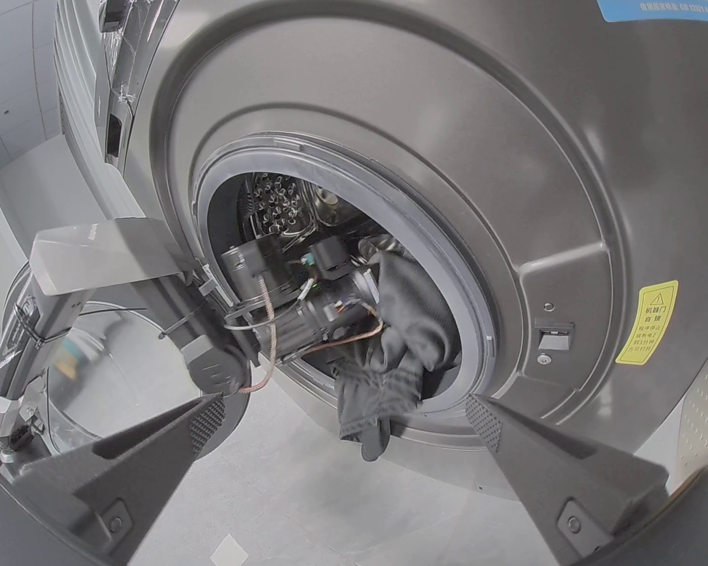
1. The spot at pixel (221, 51) is how far from the camera? Give it in cm.
about 10.3 cm
2. Given the spot at pixel (328, 446) and the spot at pixel (520, 384), return the one farther from the camera.
the spot at pixel (328, 446)
3. In terms of distance to the camera, which is greater: the spot at pixel (247, 233) or the spot at pixel (193, 68)?
the spot at pixel (247, 233)
4. Which object lies further away from the lens, the spot at pixel (173, 427) or the spot at pixel (340, 130)?
the spot at pixel (340, 130)
5. What's the as-the-crow-flies distance from the spot at pixel (520, 384) to the spot at pixel (247, 233)? Give it in cm.
about 34.2 cm
6. How far is the spot at pixel (173, 427) to the spot at pixel (193, 68)? Give it in cm.
about 19.9 cm
